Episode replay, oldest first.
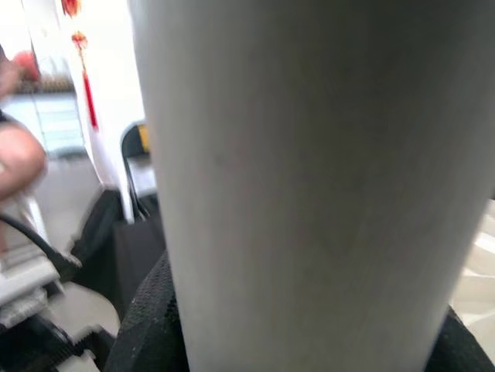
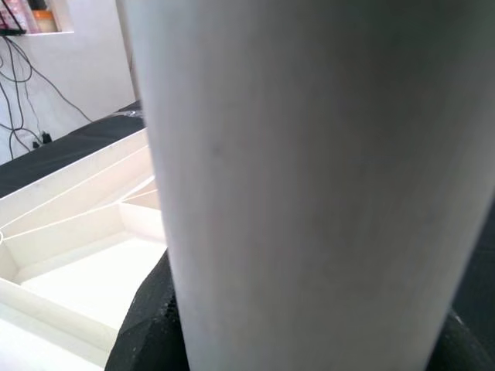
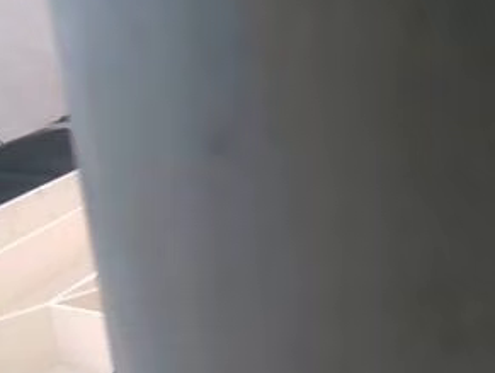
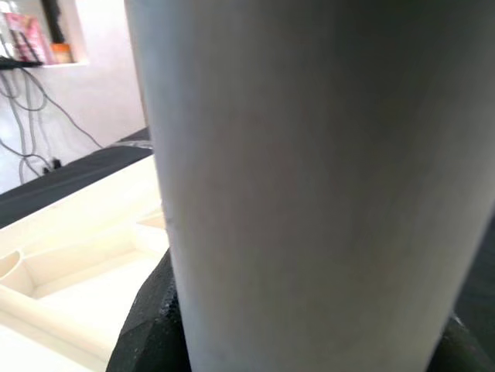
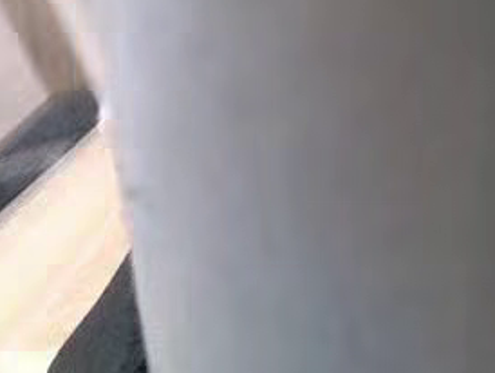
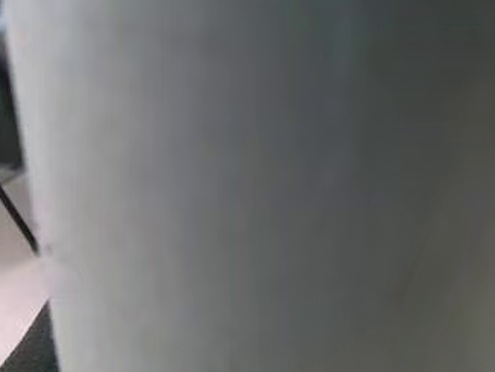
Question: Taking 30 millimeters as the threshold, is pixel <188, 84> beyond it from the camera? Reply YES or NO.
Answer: YES.

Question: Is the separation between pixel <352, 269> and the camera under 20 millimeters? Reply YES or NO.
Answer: NO.

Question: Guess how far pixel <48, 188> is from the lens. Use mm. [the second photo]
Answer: 311 millimeters.

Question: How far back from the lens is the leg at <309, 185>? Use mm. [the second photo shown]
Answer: 45 millimeters.

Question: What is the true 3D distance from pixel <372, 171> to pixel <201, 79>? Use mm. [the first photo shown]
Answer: 27 millimeters.

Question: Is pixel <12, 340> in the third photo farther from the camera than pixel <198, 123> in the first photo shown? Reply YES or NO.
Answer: YES.

